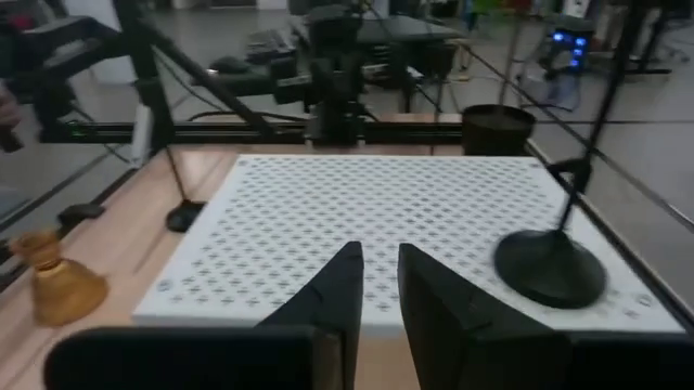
### i need the depth for the point at (482,75)
In cm, please.
385 centimetres

### Could you check which is nearer to the camera, the point at (646,146) or the point at (339,306)?
The point at (339,306)

### If I'm looking through this camera, how far away is the point at (24,39) in cm?
66 centimetres

### Estimate the camera's range to the point at (663,113). In cm, please.
293 centimetres

### Which one's nearer, the point at (600,163) or the point at (163,69)?
The point at (163,69)

